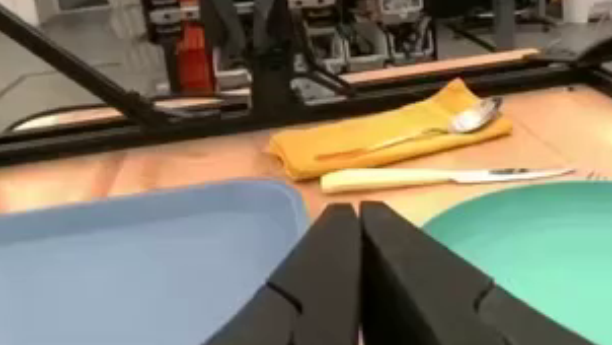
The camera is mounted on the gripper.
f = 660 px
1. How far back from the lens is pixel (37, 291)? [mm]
478mm
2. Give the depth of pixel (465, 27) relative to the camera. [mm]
3950mm
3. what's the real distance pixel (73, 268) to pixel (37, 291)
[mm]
33mm
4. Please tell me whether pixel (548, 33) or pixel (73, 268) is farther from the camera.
pixel (548, 33)
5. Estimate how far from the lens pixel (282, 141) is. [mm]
681mm
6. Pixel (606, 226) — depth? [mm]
442mm
